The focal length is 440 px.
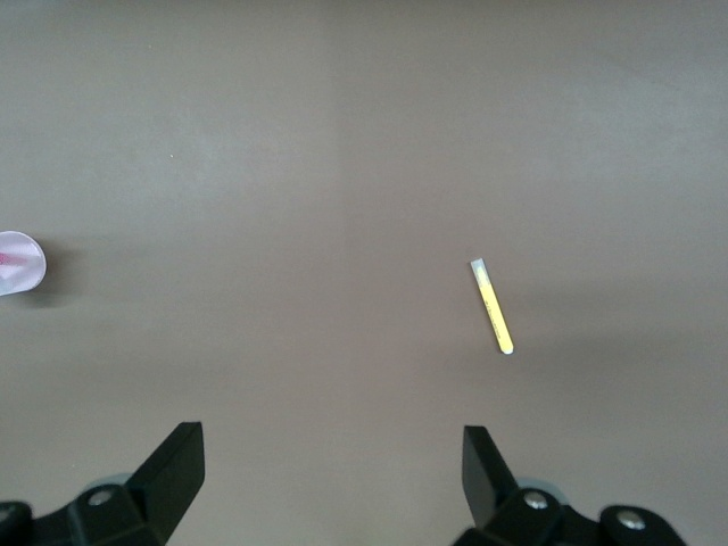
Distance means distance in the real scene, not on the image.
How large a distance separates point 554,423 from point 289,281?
0.41 m

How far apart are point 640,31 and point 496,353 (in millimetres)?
433

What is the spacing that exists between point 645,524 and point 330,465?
0.58 meters

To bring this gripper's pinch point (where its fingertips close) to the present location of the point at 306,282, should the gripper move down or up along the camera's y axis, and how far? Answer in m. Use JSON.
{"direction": "up", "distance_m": 0.049}

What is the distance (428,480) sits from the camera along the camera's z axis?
0.62 metres

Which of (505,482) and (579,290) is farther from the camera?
(579,290)

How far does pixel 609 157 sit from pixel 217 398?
607 millimetres

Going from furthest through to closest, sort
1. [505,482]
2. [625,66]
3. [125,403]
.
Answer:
[125,403] > [625,66] > [505,482]

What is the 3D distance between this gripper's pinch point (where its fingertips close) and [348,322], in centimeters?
42.6

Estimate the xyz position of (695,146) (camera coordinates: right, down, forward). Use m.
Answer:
(0.409, -0.160, 0.542)

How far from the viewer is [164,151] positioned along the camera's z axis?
1.848 ft

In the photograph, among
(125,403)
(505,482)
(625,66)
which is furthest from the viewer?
(125,403)

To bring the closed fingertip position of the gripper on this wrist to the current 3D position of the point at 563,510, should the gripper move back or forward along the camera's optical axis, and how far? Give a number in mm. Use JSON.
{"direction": "back", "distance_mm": 62}

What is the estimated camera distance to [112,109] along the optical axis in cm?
55.7

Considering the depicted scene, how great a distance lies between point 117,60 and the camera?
0.55 m

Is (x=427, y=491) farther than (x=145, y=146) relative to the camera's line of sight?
Yes

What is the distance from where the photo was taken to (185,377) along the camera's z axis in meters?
0.61

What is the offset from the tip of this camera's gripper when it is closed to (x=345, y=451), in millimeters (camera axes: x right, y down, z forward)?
(-20, 188, 453)

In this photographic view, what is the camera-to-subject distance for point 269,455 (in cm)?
62.1

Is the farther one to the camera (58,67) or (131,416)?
(131,416)

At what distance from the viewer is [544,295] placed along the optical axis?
1.891 ft

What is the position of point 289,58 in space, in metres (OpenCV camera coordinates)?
(-0.096, -0.268, 0.542)

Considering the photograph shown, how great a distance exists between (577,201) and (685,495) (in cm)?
44.4

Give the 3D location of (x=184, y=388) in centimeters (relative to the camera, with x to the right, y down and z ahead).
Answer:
(-25.4, 15.8, 61.0)

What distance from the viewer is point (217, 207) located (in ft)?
1.88

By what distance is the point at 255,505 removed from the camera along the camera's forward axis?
2.078 ft

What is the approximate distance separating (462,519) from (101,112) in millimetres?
738
